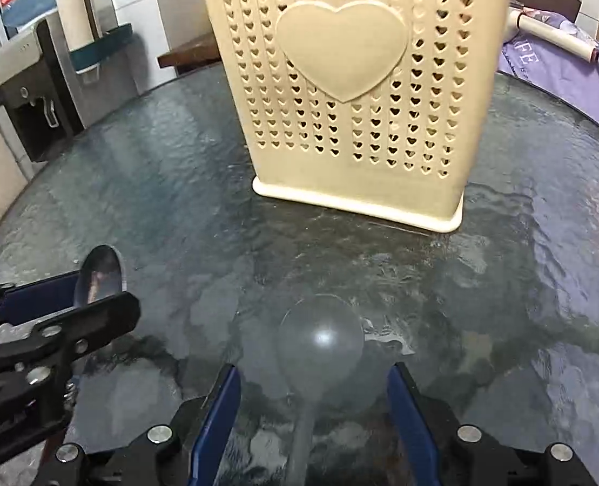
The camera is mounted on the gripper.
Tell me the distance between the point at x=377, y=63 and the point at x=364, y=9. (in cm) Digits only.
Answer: 2.6
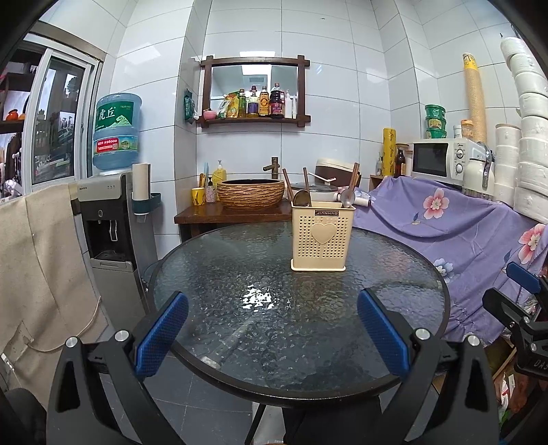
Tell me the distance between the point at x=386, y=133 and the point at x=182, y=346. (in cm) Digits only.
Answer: 161.9
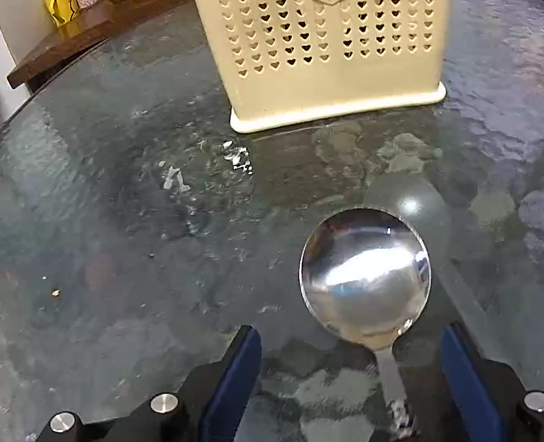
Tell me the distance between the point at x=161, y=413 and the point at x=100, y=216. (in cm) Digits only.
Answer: 16.5
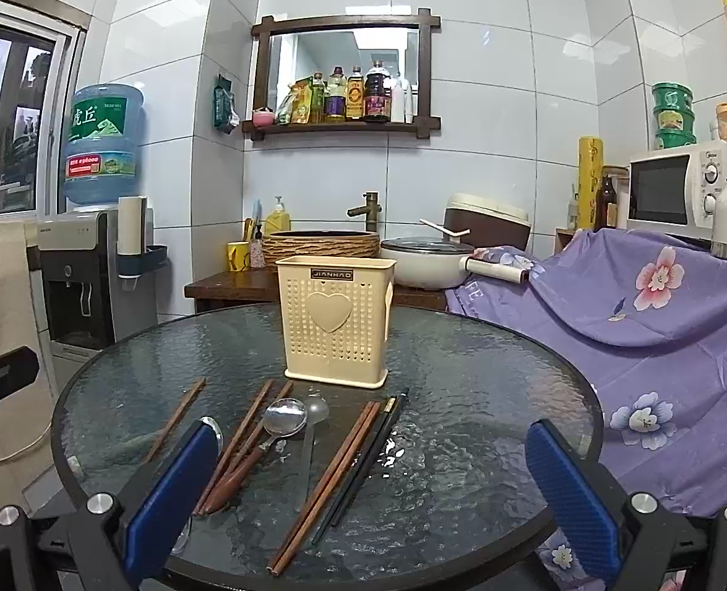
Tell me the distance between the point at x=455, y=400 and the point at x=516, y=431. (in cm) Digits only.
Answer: 9.5
